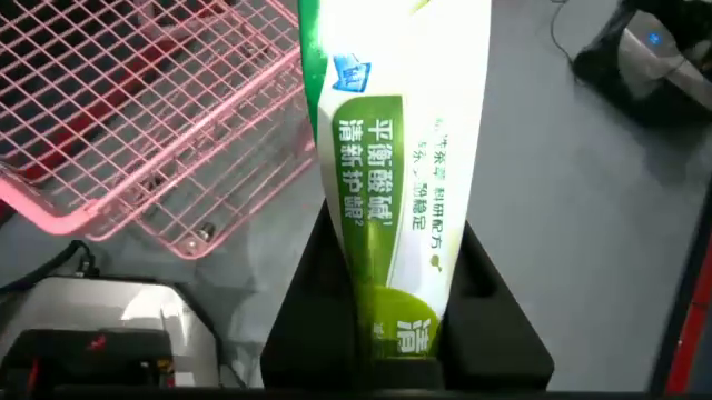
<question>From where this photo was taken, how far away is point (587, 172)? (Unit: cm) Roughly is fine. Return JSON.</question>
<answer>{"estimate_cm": 134}</answer>
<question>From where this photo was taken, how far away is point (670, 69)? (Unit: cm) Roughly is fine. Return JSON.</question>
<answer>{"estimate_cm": 120}</answer>
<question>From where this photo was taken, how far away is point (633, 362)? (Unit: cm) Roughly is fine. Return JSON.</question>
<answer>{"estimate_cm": 130}</answer>
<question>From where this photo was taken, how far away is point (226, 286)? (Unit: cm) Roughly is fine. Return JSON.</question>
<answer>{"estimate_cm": 102}</answer>
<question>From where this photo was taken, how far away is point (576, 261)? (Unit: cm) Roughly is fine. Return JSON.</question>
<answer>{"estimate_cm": 128}</answer>
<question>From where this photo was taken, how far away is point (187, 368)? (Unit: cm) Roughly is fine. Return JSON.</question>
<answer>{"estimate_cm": 74}</answer>
